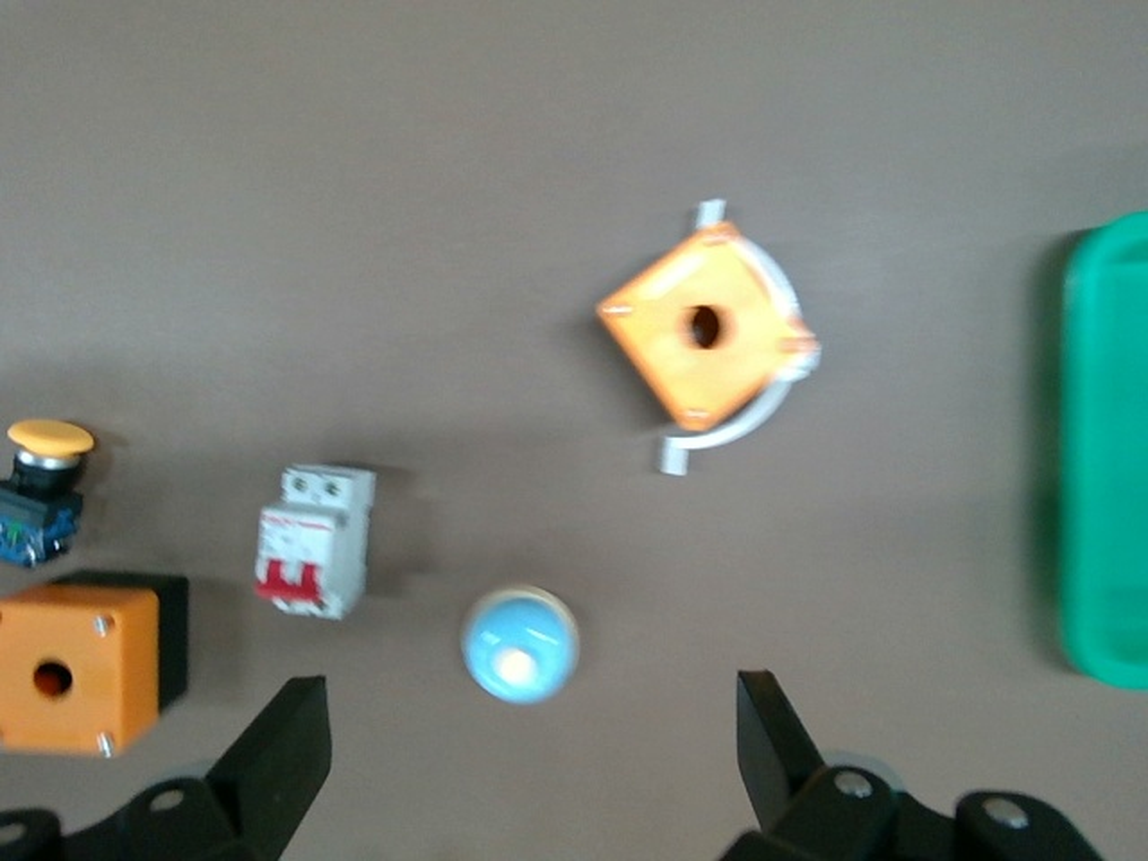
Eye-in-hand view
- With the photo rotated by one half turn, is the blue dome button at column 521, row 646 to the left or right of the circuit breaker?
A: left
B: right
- A
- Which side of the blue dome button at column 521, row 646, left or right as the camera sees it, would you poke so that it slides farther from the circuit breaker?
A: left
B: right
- A
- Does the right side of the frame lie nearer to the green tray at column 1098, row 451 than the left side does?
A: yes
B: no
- A
